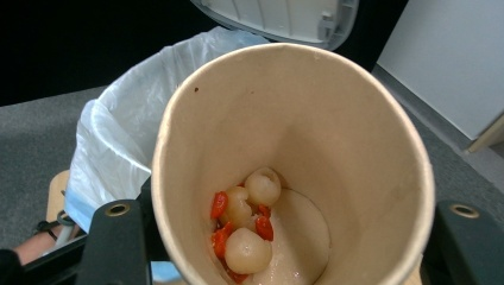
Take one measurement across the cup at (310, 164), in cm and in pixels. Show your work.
Physical size ~ 7.3 cm
Edges: (153, 164), (429, 164)
Apparent size = 429 - 153 = 276 px
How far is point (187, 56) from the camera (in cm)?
31.3
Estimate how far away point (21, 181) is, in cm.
112.4
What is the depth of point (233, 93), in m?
0.099
